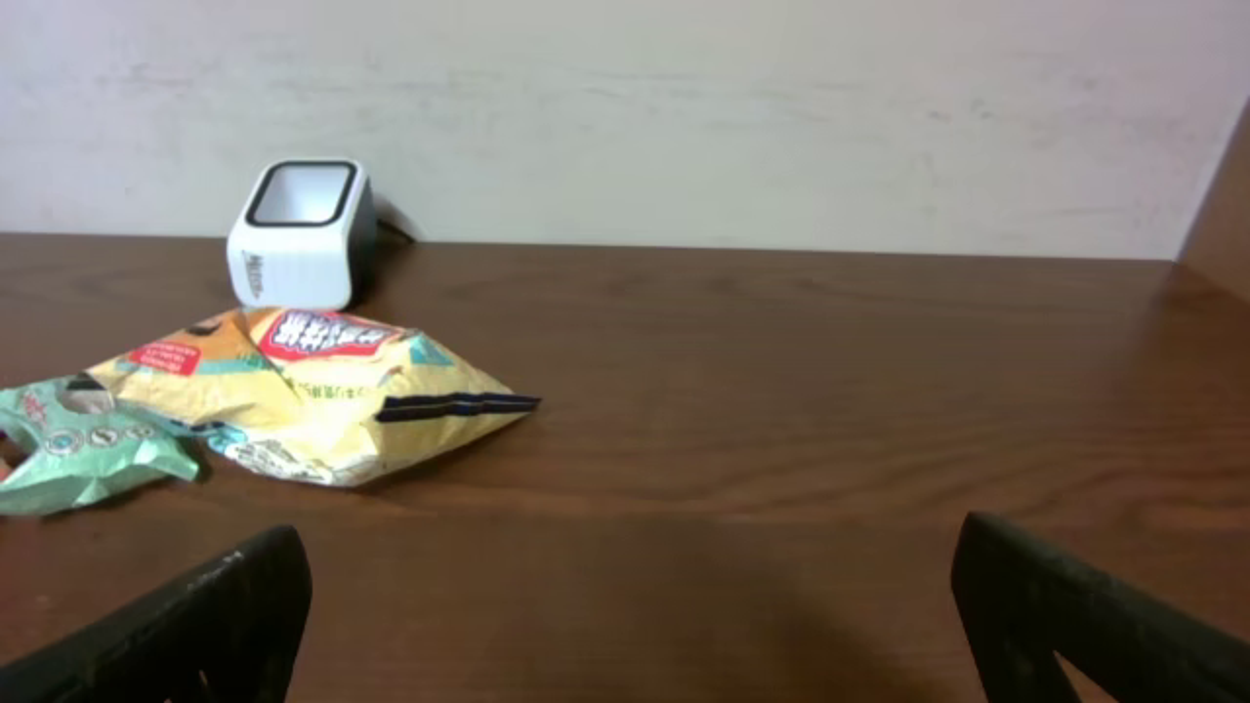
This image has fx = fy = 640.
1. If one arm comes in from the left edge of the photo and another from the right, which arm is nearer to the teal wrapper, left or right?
Left.
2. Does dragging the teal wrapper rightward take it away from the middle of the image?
No.
